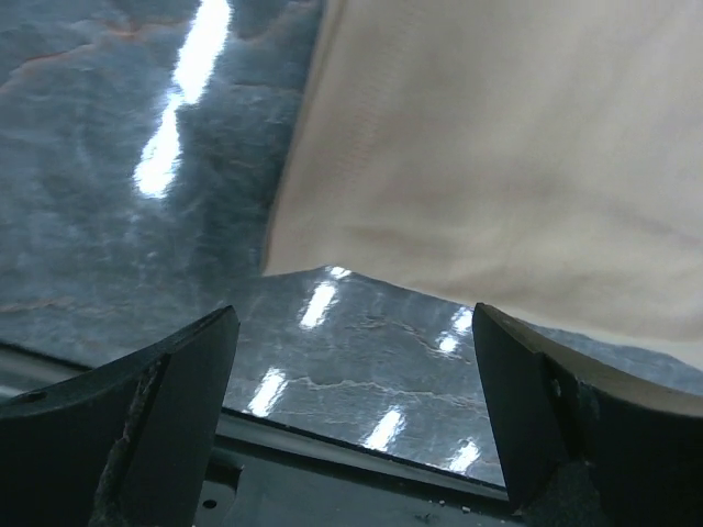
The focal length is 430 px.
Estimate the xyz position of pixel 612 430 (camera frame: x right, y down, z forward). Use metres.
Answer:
(0.041, 0.026, 0.068)

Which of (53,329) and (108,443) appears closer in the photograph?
(108,443)

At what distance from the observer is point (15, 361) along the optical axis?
0.534 feet

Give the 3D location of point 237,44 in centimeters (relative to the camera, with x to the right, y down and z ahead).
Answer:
(-3.6, -6.6, 12.8)

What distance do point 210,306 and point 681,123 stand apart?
190 millimetres

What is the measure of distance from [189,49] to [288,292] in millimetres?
88

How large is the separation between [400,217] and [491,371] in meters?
0.063

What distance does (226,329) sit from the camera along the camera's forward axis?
0.139m

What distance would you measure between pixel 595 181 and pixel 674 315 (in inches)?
3.55

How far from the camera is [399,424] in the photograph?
0.207 m

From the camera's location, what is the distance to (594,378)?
0.084 meters

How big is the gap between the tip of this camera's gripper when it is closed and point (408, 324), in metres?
0.041

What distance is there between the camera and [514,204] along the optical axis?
0.164 m

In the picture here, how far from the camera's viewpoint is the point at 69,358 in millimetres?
166

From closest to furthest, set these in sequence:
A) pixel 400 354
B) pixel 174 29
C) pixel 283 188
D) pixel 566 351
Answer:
pixel 566 351 < pixel 174 29 < pixel 283 188 < pixel 400 354

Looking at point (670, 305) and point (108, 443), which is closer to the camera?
point (108, 443)

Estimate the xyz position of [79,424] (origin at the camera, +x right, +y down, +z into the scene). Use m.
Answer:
(-0.043, 0.025, 0.066)

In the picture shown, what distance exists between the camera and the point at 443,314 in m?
0.183

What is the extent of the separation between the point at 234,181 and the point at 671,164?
0.542 feet

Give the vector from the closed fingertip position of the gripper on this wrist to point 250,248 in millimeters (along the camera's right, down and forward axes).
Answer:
(-37, -25, 8)

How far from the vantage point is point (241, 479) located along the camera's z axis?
20.8 cm

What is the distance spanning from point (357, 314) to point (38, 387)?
0.425 feet

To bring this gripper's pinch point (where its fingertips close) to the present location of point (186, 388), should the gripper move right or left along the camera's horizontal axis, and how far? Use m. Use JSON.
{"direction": "left", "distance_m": 0.041}

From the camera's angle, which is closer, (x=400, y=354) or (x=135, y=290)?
(x=135, y=290)

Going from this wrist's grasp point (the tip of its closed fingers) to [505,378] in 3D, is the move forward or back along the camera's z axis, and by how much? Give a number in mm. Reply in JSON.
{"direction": "back", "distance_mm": 34}

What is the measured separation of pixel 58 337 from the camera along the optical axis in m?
0.161

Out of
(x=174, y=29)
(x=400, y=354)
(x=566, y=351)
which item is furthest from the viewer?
(x=400, y=354)
